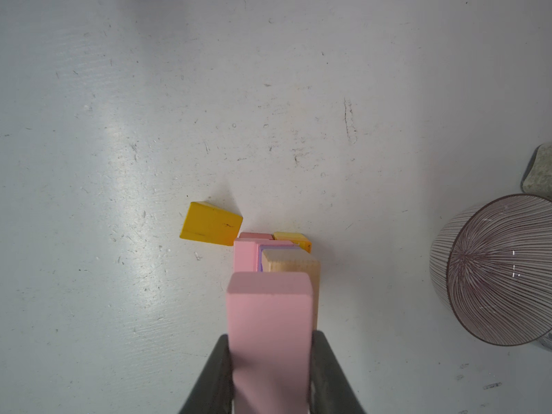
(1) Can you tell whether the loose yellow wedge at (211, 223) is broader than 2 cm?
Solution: Yes.
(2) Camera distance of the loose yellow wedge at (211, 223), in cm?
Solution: Roughly 20.2 cm.
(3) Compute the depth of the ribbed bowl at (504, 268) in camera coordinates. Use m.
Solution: Roughly 0.210 m.
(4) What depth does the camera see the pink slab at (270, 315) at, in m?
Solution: Roughly 0.078 m.
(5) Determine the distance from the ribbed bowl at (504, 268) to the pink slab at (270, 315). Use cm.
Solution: Roughly 25.4 cm.
